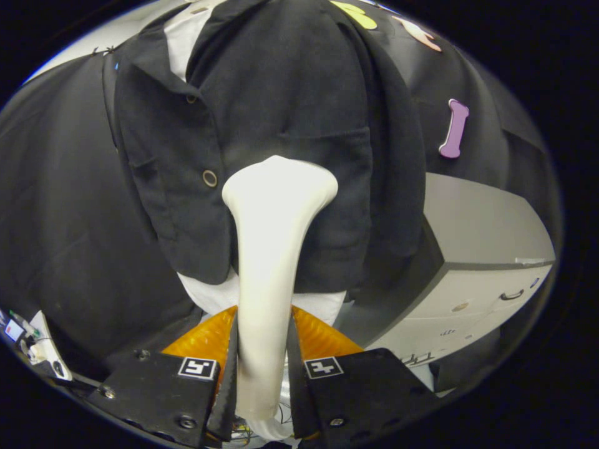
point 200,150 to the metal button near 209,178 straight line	4.1 cm
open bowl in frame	NO
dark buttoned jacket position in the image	260,112
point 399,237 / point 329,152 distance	15.1 cm
